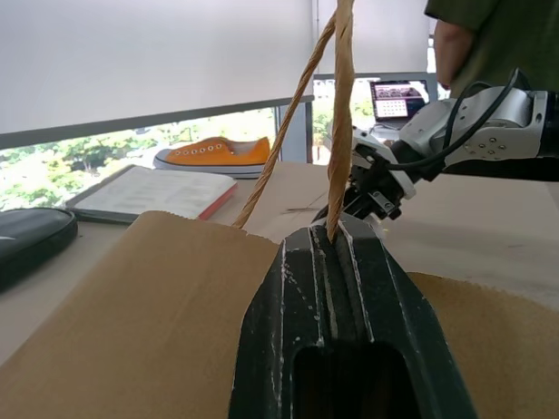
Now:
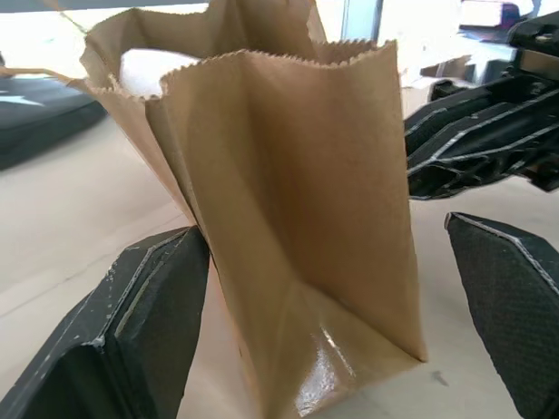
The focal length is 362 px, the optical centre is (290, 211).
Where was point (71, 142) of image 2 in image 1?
[42, 270]
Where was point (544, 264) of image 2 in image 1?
on the gripper
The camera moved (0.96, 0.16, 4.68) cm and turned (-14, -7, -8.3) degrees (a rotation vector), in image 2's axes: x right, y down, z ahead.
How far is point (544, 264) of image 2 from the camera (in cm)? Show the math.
In image 1: it moves with the camera, so can't triangulate
Depth: about 6.7 cm
